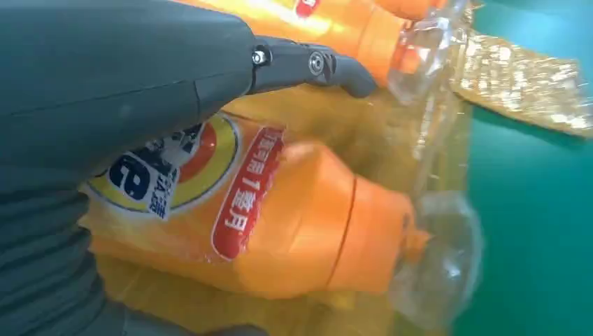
Relative to the camera, the spot at pixel [499, 28] sits at a depth of 287 mm.
The spot at pixel [378, 317] appears at a camera distance of 153 mm.
Of the spot at pixel [523, 120] and the spot at pixel [551, 295], nearest the camera position is the spot at pixel [551, 295].
The spot at pixel [499, 28] lies at a distance from the spot at pixel [378, 317] of about 294 mm.
The spot at pixel [257, 314] is at a depth of 150 mm.
